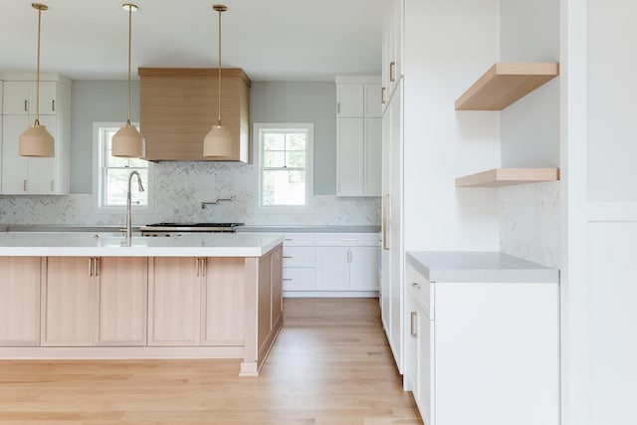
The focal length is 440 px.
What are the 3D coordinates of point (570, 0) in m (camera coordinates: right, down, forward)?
(1.01, -0.85, 1.78)

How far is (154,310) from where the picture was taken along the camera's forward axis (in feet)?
10.2

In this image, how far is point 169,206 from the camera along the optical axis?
5672mm

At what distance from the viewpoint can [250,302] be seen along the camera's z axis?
2912 millimetres

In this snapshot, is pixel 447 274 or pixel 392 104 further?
pixel 392 104

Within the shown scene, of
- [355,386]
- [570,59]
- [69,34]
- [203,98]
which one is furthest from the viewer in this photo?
[203,98]

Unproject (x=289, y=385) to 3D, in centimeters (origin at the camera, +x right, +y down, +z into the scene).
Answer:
(-18, 106, 273)

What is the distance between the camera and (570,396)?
5.95 ft

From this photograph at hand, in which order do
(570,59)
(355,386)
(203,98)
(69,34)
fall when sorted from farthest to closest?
(203,98)
(69,34)
(355,386)
(570,59)

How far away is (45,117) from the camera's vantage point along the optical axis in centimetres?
543

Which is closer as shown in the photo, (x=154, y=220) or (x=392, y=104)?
(x=392, y=104)

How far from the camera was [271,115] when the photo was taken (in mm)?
5723

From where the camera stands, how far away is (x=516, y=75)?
6.21 feet

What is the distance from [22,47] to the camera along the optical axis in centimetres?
459

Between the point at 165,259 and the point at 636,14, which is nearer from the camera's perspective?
the point at 636,14

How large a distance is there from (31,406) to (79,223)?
375cm

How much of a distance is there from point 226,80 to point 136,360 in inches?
130

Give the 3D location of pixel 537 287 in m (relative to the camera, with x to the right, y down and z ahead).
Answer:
(0.93, 0.32, 1.89)

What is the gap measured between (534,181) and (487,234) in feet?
2.15

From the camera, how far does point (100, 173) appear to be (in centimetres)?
571

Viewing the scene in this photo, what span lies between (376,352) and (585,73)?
7.55 feet

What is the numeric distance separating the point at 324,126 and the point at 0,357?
408 centimetres

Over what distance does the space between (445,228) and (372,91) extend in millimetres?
3278
